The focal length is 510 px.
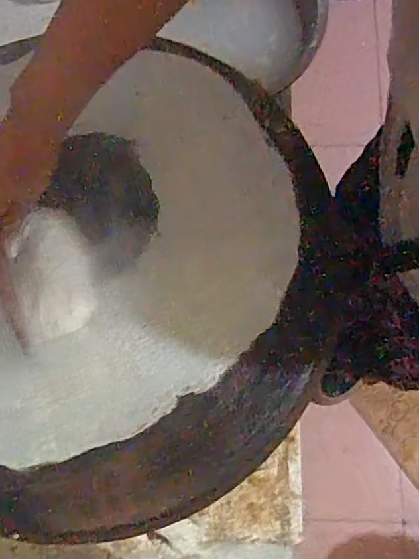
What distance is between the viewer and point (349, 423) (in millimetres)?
1221

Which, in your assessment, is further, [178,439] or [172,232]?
[172,232]

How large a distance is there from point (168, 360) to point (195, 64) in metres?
0.32

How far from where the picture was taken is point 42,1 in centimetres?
87.7

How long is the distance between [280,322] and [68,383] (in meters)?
0.21

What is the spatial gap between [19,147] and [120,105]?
0.11m

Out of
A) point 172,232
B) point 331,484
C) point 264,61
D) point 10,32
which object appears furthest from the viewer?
point 331,484

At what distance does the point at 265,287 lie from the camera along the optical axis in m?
0.51

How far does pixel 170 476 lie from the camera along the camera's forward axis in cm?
47.6

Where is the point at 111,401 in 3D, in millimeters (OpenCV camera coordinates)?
(-93, 115, 473)

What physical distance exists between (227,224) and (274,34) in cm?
36.3

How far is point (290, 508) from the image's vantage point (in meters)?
0.71

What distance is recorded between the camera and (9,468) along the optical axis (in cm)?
46.6

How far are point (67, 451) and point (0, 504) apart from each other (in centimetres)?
8.1

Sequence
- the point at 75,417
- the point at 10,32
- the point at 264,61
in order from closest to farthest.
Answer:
the point at 75,417 < the point at 264,61 < the point at 10,32

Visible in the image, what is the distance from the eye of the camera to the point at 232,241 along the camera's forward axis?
529 millimetres

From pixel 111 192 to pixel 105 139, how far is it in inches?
2.24

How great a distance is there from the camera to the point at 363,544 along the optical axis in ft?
3.78

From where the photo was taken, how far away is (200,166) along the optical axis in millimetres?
543

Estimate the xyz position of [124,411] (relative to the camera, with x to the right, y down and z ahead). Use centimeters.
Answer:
(-8.0, 12.3, 47.2)

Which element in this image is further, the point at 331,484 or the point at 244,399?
the point at 331,484

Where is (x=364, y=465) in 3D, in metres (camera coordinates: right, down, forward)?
(0.355, 0.429, 1.202)

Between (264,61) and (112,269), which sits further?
(264,61)
